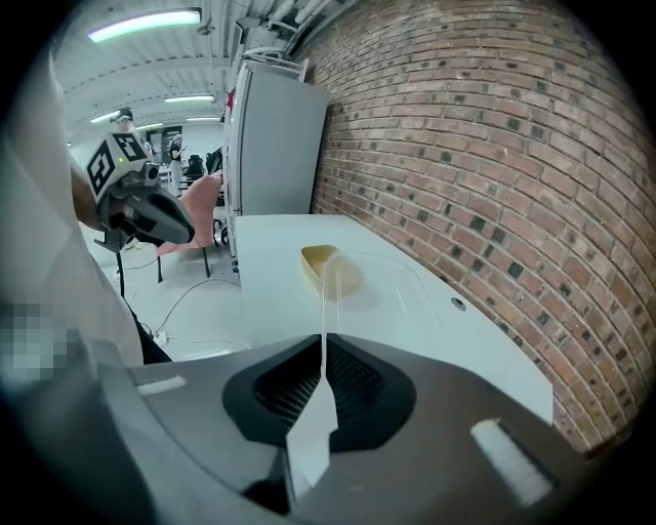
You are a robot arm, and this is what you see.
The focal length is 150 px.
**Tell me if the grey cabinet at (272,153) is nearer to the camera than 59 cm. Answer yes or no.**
no

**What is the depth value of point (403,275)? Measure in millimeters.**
~474 mm

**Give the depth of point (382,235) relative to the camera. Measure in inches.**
~28.1 in

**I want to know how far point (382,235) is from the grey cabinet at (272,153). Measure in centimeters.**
~78.6 cm

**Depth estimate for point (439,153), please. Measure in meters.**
~0.423 m

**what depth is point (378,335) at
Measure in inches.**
~10.8 in

